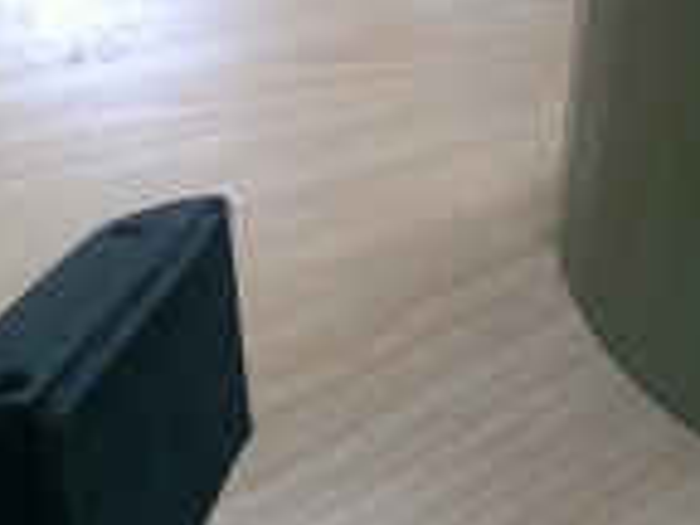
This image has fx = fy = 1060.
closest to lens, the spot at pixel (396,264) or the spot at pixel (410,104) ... the spot at pixel (396,264)
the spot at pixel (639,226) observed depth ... 22.3 centimeters
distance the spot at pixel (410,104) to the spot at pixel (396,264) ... 6.9 centimeters
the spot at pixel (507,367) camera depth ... 25.3 centimeters
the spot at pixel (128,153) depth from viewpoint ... 30.5 centimeters
